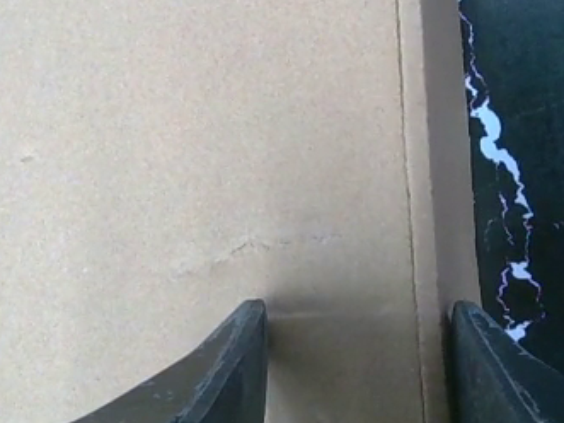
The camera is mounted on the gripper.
1. How much does the wrist need to advance for the fingertips to be even with the box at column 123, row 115? Use a full sentence.
For the fingertips to be even with the box, the arm must advance 4.7 cm.
2. right shift needed to reach the box? Answer yes or no.
No
